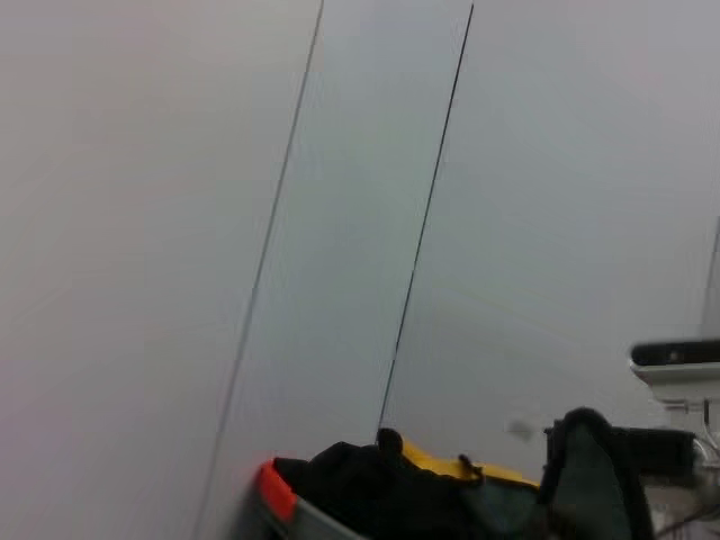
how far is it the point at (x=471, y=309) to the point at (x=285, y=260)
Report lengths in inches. I'd say 13.3in.
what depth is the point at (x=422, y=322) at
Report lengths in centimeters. Its depth is about 85.5cm.
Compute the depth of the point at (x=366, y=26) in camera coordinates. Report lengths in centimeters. The camera is 65.7cm from the point at (x=366, y=26).
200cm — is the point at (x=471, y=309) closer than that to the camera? Yes.
